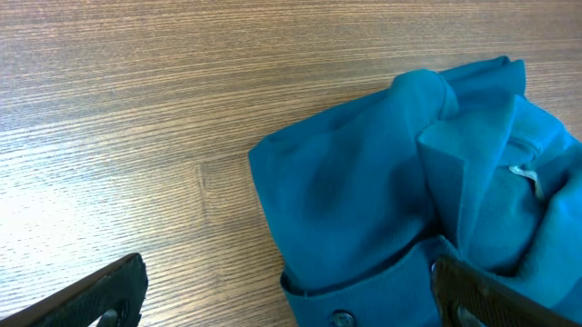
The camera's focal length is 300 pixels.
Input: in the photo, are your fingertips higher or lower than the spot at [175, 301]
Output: higher
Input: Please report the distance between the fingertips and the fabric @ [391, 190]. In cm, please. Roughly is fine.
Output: 9
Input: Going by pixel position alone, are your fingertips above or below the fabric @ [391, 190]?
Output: below
